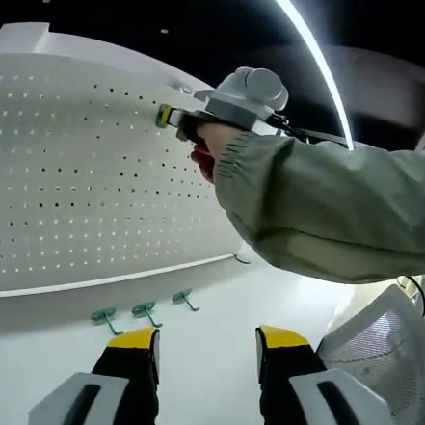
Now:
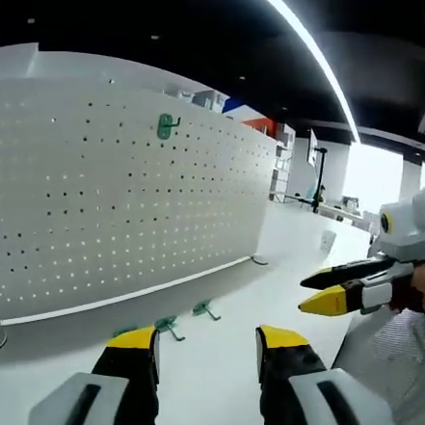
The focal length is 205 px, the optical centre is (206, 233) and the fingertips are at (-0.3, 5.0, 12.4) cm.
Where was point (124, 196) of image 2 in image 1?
[116, 179]
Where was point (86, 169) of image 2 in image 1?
[82, 148]
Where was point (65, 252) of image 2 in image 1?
[52, 229]
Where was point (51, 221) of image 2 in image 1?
[42, 196]
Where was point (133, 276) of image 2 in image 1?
[116, 260]
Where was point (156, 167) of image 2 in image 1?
[150, 154]
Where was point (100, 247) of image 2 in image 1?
[87, 227]
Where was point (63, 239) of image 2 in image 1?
[51, 215]
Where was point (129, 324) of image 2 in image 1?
[107, 306]
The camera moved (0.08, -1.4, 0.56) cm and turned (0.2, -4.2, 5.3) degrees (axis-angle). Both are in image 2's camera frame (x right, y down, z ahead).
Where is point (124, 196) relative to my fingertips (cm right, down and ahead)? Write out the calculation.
Same point in image 1: (116, 179)
Lens distortion: too large to triangulate
Depth by eye ≈ 29.7 cm
Right of the camera ≈ -12.7 cm
Down from the camera ≈ -5.9 cm
From the fingertips = (right, down, depth) - fingertips = (-12.7, -5.9, 29.7) - (-0.3, 5.0, 12.4) = (-12.4, -10.9, 17.3) cm
Between the fingers? no
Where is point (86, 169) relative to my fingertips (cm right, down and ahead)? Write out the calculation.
Same point in image 1: (82, 148)
Lens distortion: too large to triangulate
Depth by eye ≈ 24.1 cm
Right of the camera ≈ -16.8 cm
Down from the camera ≈ -9.1 cm
From the fingertips = (right, down, depth) - fingertips = (-16.8, -9.1, 24.1) - (-0.3, 5.0, 12.4) = (-16.5, -14.1, 11.7) cm
Between the fingers? no
